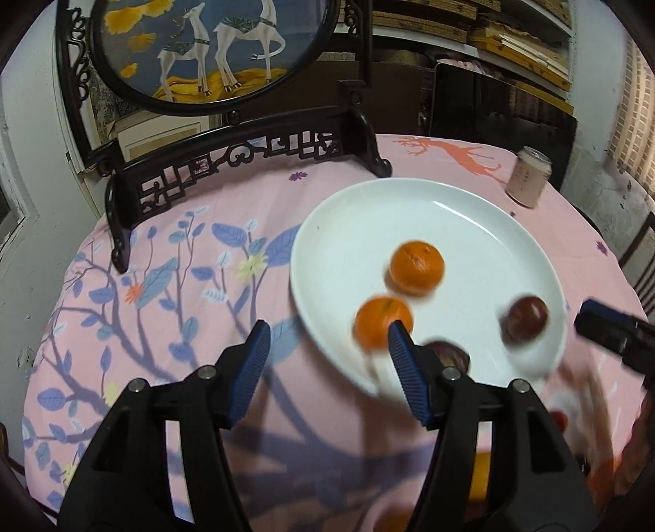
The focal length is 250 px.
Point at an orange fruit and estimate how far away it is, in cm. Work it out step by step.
Location: (373, 318)
Edges: (355, 338), (406, 304)
Size in pixels = √((406 − 355)² + (338 − 304)²) = 61 px
Physical size ≈ 3.9 cm
Distance = focal length × physical size / size in pixels = 250 × 3.9 / 61 = 16.0 cm
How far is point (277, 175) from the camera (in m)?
0.344
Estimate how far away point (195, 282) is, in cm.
21.1
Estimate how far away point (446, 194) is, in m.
0.269
